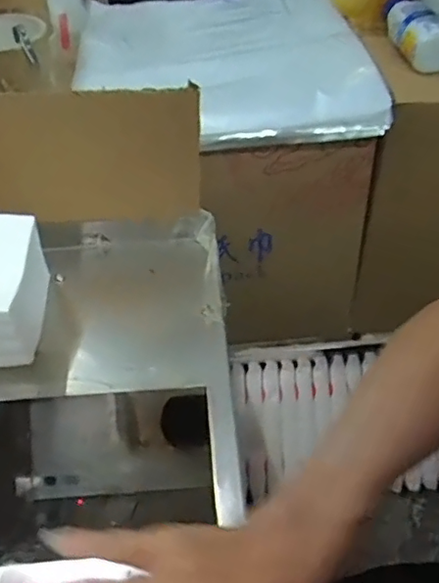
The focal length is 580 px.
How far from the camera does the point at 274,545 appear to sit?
1.086 feet

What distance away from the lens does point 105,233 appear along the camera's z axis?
0.56 m

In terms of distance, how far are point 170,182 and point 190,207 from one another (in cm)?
3.3

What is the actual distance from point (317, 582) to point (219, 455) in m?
0.12

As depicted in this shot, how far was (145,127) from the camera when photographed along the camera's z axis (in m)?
0.49

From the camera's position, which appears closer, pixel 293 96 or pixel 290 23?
pixel 293 96

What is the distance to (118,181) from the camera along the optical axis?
1.736ft

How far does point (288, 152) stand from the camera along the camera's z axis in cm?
62.8

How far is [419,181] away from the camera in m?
0.69

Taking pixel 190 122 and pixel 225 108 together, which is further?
pixel 225 108

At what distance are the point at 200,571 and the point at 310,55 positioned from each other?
0.55 m

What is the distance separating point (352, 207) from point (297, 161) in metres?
0.10

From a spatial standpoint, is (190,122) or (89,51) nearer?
(190,122)

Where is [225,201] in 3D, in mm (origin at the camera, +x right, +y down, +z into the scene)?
(7, -106, 686)

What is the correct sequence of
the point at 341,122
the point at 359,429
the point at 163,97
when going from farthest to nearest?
the point at 341,122 → the point at 163,97 → the point at 359,429

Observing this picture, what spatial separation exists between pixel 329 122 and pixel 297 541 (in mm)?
421

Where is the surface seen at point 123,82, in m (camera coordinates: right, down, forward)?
(-0.118, -0.258, 0.702)

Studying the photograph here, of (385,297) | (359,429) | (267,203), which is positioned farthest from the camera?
(385,297)

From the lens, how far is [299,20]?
0.72m

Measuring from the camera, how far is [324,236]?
733 millimetres

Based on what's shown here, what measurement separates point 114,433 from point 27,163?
0.887 feet

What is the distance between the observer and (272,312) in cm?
81.0

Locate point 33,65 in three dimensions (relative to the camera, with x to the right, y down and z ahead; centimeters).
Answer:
(-18.5, -22.6, 56.4)
